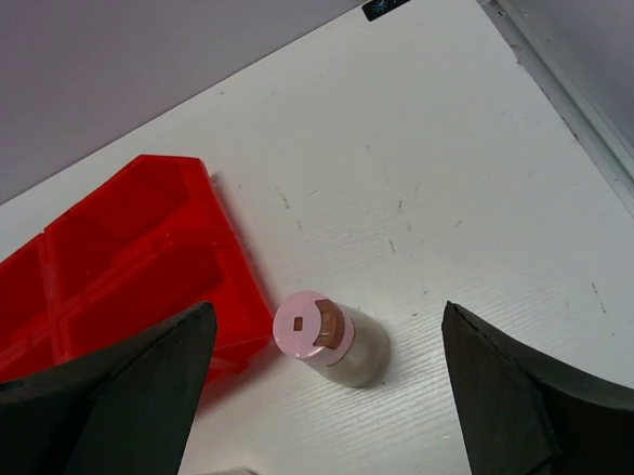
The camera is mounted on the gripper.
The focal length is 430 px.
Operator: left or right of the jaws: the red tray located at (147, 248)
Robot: Left
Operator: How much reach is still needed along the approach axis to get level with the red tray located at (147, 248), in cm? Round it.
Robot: 18 cm
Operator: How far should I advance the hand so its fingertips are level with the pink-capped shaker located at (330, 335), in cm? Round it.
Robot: 6 cm
